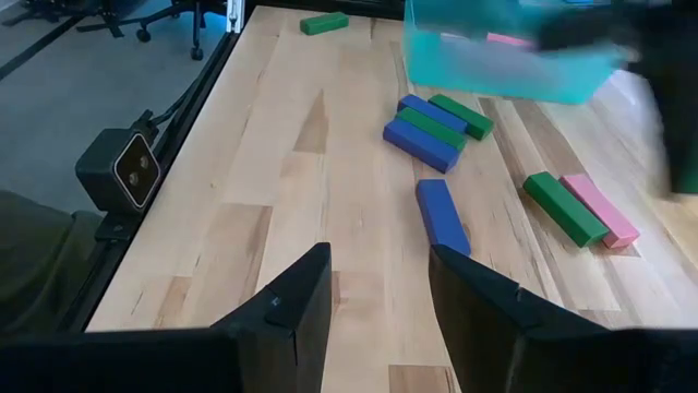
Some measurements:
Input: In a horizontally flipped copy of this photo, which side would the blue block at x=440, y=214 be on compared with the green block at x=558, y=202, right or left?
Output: Right
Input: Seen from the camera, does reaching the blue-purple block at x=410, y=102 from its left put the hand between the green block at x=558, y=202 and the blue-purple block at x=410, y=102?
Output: No
